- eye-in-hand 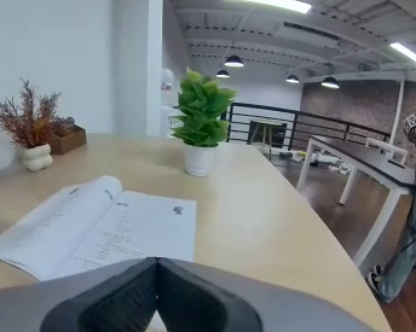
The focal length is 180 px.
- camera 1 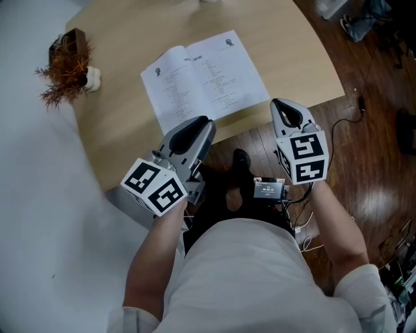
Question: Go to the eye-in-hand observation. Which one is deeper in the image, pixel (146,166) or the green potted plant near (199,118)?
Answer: pixel (146,166)

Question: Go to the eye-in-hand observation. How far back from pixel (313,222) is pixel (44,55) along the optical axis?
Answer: 13.3 centimeters

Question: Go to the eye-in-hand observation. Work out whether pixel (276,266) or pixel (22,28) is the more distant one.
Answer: pixel (22,28)

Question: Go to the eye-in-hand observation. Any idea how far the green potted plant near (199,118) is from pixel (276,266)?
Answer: 37.5 centimeters

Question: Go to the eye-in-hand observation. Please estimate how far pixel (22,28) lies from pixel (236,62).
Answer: 482.0 centimeters

